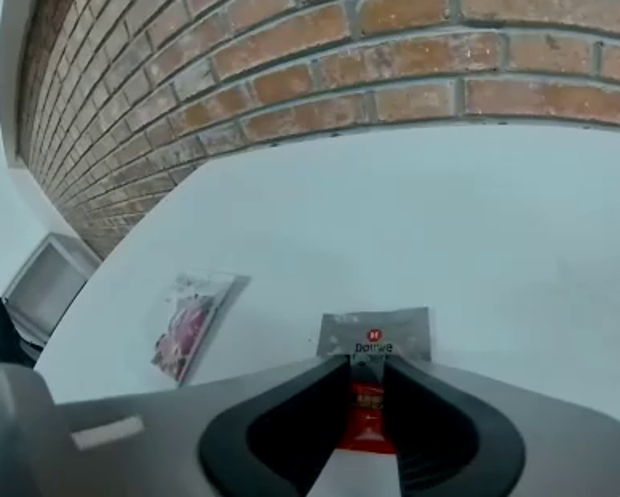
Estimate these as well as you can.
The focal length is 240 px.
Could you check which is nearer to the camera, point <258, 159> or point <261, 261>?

Point <261, 261>

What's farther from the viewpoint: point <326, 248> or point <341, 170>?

Point <341, 170>

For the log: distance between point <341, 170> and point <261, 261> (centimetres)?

~14 cm

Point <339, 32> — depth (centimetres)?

~24 cm

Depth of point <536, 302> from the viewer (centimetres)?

~9 cm

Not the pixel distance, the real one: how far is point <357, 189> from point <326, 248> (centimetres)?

~8 cm

